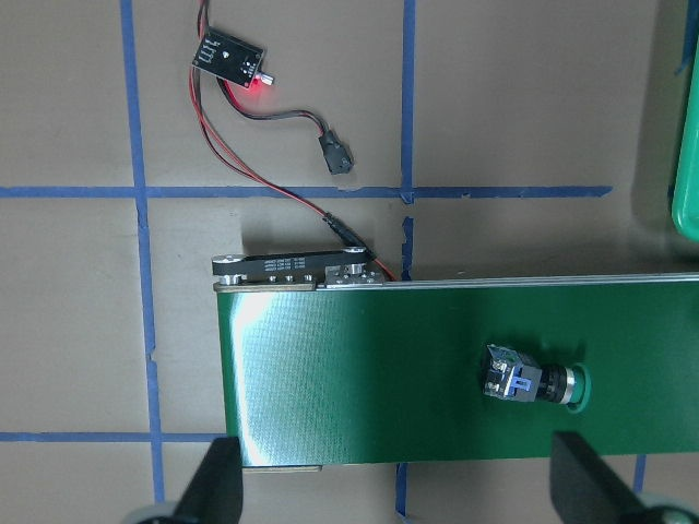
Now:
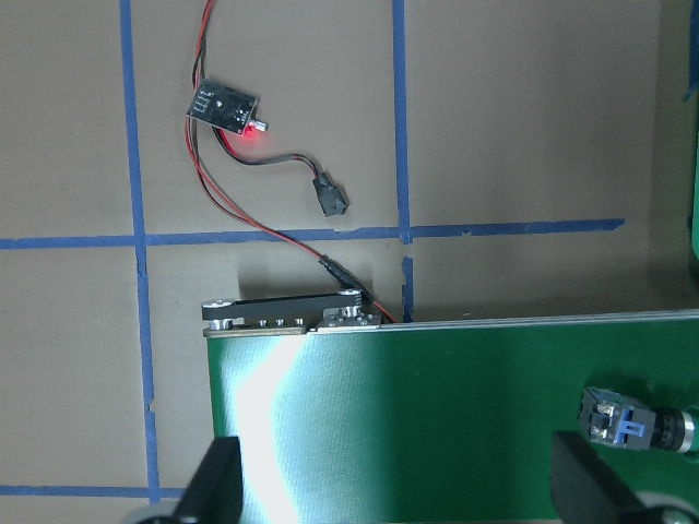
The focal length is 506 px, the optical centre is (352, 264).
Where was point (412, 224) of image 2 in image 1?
[414, 185]
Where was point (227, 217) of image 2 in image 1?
[231, 172]
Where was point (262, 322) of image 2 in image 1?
[272, 278]
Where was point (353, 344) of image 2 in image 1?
[356, 300]
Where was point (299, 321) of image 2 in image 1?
[308, 278]
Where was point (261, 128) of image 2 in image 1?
[267, 81]
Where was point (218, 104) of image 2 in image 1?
[225, 54]
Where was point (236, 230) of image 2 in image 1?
[240, 185]
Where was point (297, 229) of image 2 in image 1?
[301, 186]
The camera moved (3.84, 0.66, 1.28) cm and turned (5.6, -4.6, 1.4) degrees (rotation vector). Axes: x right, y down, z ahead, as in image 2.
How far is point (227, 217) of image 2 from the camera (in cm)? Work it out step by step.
In image 1: (231, 172)
Lens distortion: small
Without the rotation = (231, 172) rotated by (-5.6, 4.6, -1.4) degrees = (273, 226)
Parallax in x = 273 - 227 = 46 px
Pixels from centre = 273 - 352 = -79 px
Depth = (focal length * move right - pixels from centre * move ahead) / parallax = (506 * 3.84 - (-79) * 1.28) / 46 = (1943.04 - (-101.12)) / 46 = 2044.16 / 46 = 44.4 cm
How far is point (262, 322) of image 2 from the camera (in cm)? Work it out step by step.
In image 1: (272, 278)
Lens distortion: small
Without the rotation = (272, 278) rotated by (-5.6, 4.6, -1.4) degrees = (314, 329)
Parallax in x = 314 - 262 = 52 px
Pixels from centre = 314 - 352 = -38 px
Depth = (focal length * move right - pixels from centre * move ahead) / parallax = (506 * 3.84 - (-38) * 1.28) / 52 = (1943.04 - (-48.64)) / 52 = 1991.68 / 52 = 38.3 cm
